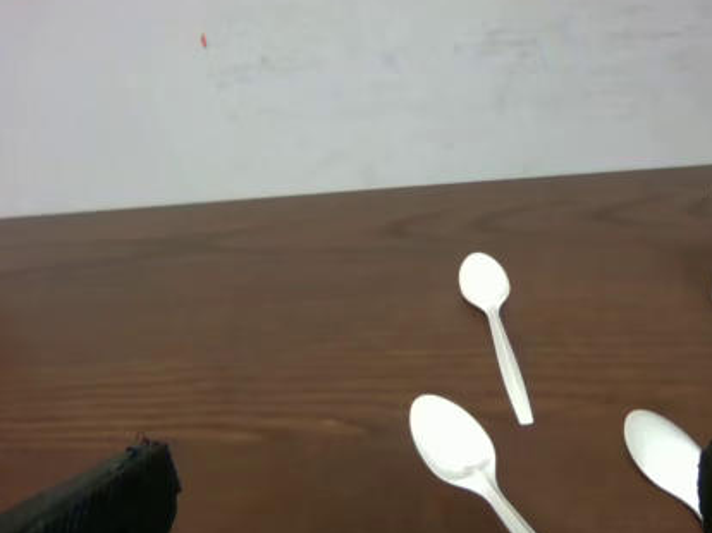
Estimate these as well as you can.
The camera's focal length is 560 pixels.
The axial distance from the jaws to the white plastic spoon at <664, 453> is 5.8 in.
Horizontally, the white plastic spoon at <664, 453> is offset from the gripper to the right.
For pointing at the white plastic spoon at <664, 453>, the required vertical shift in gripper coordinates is down.
